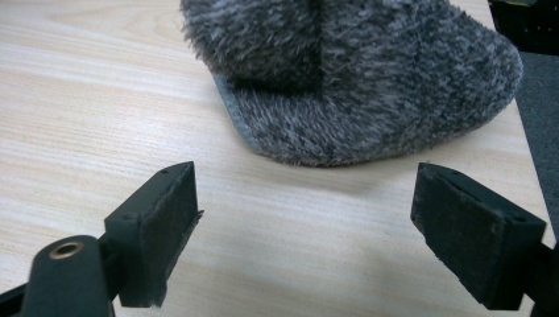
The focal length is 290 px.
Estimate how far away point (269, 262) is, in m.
0.11
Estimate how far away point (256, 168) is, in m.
0.13
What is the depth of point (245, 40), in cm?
10.0
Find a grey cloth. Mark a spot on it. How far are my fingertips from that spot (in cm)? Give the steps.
Where the fingertips would meet: pixel (301, 175), depth: about 11.2 cm
Grey cloth: pixel (356, 79), depth: about 10.9 cm
Ahead = object depth - fingertip depth = 10.9 - 11.2 = -0.3 cm
Right of the fingertips: about 2.1 cm
Down from the fingertips: about -3.6 cm
Straight-line distance = sqrt(ahead^2 + right^2 + down^2) = sqrt((-0.3)^2 + 2.1^2 + (-3.6)^2) = 4.2 cm
